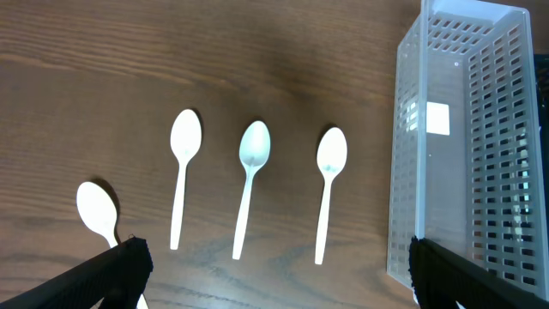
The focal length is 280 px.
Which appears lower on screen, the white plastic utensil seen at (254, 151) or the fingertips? the fingertips
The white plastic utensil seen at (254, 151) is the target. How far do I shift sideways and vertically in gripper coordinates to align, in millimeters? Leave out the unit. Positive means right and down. -27, 76
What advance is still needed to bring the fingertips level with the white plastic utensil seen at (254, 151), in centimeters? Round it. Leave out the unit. 24
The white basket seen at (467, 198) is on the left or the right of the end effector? right
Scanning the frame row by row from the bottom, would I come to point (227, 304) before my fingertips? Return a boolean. true
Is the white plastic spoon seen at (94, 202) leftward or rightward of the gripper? left
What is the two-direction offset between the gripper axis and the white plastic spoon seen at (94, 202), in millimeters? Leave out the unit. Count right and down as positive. -211, 118
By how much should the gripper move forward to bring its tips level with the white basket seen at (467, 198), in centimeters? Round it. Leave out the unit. 23
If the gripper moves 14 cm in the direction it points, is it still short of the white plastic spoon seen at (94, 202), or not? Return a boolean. true
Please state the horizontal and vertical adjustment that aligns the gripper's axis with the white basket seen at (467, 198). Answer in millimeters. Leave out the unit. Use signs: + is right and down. 248, 137
